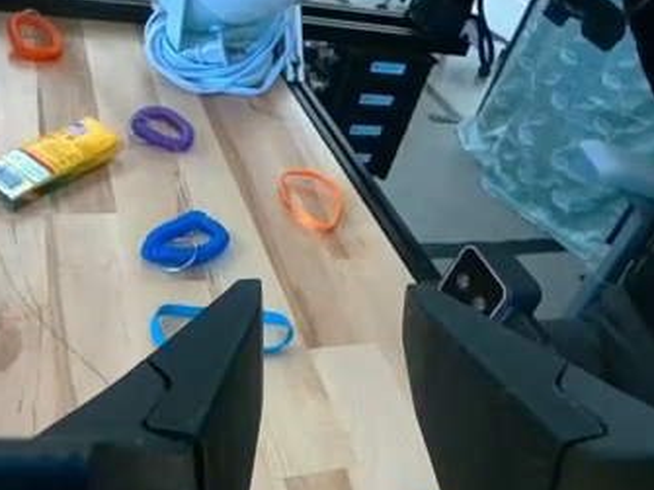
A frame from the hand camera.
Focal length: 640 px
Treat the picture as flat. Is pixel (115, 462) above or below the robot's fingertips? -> Pixel (115, 462) appears below the robot's fingertips in the picture.
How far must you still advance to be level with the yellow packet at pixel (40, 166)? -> Looks like 11 in.
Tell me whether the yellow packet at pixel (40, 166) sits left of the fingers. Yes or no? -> yes
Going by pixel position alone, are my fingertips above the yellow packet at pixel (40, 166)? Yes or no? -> No.
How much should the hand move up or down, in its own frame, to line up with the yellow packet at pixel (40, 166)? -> You'd move 2 in down.
